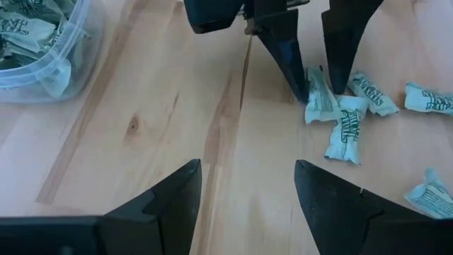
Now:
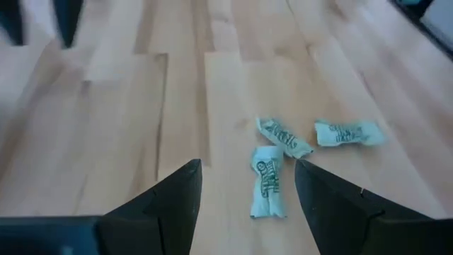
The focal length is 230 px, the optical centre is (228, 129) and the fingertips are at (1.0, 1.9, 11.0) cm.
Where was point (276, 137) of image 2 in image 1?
[362, 91]
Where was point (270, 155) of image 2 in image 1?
[355, 106]
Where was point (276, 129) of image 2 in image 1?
[364, 83]
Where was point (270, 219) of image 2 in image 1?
[343, 163]
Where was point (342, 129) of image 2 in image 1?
[437, 97]
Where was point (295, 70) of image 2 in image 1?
[394, 27]
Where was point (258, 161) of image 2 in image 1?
[341, 109]
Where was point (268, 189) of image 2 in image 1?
[348, 136]
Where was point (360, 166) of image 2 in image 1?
[445, 137]
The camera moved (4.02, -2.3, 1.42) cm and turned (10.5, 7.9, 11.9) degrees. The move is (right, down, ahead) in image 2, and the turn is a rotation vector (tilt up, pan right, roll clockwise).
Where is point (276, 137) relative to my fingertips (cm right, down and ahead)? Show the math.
In image 1: (362, 91)
Lens distortion: small
Without the rotation = (362, 91) rotated by (-10.5, -7.9, -11.9) degrees = (315, 113)
Disparity in x = 315 − 276 = 39 px
Pixels from centre = 315 − 228 = 87 px
Depth = (focal length × move right − pixels from centre × move ahead) / disparity = (230 × 4.02 − 87 × 1.42) / 39 = (924.6 − 123.54) / 39 = 801.06 / 39 = 20.5 cm
Right of the camera = (x − centre x) × depth / focal length = (276 − 228) × 20.5 / 230 = 4.3 cm
Down from the camera = (y − centre y) × depth / focal length = (137 − 129) × 20.5 / 230 = 0.7 cm
From the fingertips = (right, down, depth) − fingertips = (4.3, 0.7, 20.5) − (1.0, 1.9, 11.0) = (3.3, -1.2, 9.5) cm
Is that point where the fingertips would close? no
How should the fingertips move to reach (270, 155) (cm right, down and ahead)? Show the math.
In image 1: (355, 106)
Lens distortion: small
Without the rotation = (355, 106) rotated by (-10.5, -7.9, -11.9) degrees = (313, 127)
Disparity in x = 313 − 270 = 43 px
Pixels from centre = 313 − 228 = 85 px
Depth = (focal length × move right − pixels from centre × move ahead) / disparity = (230 × 4.02 − 85 × 1.42) / 43 = (924.6 − 120.7) / 43 = 803.9 / 43 = 18.7 cm
Right of the camera = (x − centre x) × depth / focal length = (270 − 228) × 18.7 / 230 = 3.4 cm
Down from the camera = (y − centre y) × depth / focal length = (155 − 129) × 18.7 / 230 = 2.1 cm
From the fingertips = (right, down, depth) − fingertips = (3.4, 2.1, 18.7) − (1.0, 1.9, 11.0) = (2.4, 0.2, 7.7) cm
Is that point where the fingertips would close? no
